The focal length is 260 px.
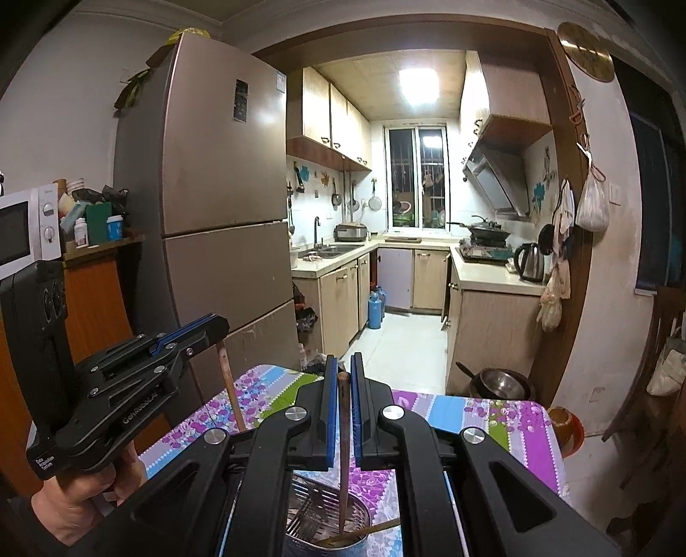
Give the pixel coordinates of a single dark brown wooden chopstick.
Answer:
(344, 450)

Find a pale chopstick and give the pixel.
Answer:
(365, 531)

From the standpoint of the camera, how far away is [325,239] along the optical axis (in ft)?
9.228

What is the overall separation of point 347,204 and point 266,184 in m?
2.411

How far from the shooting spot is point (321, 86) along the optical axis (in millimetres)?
1608

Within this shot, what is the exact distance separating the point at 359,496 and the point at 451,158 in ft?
10.951

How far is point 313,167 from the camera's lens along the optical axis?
245.2 centimetres

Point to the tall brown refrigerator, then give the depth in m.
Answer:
(223, 193), 0.737 m

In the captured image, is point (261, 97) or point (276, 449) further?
point (261, 97)

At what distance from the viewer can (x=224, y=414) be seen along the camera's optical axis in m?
0.509

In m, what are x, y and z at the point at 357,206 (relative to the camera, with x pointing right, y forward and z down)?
(0.201, 3.204, -1.075)

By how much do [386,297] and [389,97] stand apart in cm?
219.9

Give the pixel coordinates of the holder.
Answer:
(331, 514)

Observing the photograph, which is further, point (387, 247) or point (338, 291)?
point (387, 247)

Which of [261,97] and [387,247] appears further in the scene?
[387,247]

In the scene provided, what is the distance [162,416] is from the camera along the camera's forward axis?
804 mm

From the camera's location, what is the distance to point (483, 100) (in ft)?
3.292

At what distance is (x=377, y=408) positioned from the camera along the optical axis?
0.089 m

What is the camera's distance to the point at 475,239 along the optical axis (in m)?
1.792

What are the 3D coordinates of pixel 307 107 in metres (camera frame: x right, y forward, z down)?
(-0.238, 1.488, -1.275)

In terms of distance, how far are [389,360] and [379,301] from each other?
723 mm
